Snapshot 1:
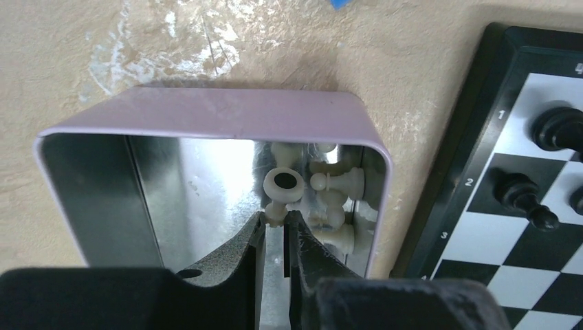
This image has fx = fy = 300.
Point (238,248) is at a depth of 3.7 inches.
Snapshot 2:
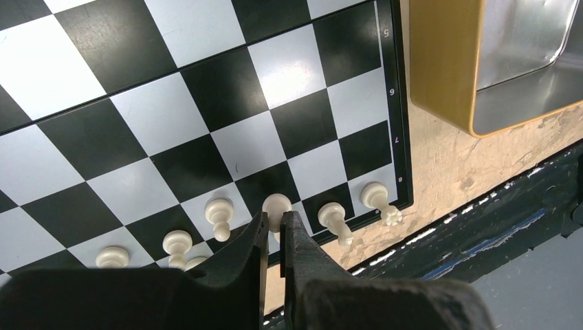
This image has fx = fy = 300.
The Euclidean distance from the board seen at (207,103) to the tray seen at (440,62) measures 4.6 inches.
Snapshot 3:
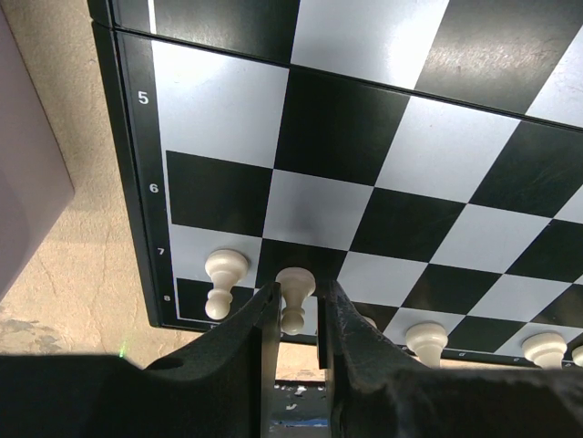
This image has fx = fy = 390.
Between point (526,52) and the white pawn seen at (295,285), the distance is 4.1 inches.
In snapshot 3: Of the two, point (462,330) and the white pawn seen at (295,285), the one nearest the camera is the white pawn seen at (295,285).
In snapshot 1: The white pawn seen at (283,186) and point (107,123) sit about 2.8 inches from each other.
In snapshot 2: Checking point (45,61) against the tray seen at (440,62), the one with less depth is point (45,61).
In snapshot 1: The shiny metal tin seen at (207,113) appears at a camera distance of 3.9 inches.
